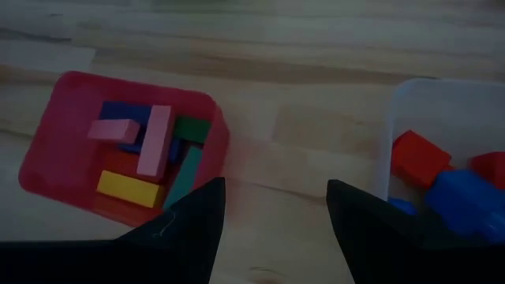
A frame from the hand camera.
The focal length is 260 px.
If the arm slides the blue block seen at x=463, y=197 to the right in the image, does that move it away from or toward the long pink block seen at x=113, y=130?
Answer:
away from
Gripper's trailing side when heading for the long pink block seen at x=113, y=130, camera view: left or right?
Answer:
right
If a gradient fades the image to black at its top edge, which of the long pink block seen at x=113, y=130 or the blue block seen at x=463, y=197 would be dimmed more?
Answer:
the long pink block
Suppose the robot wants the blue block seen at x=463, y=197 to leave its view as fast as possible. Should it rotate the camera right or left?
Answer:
left
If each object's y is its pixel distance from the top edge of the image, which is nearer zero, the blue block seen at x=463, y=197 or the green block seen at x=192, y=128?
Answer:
the green block
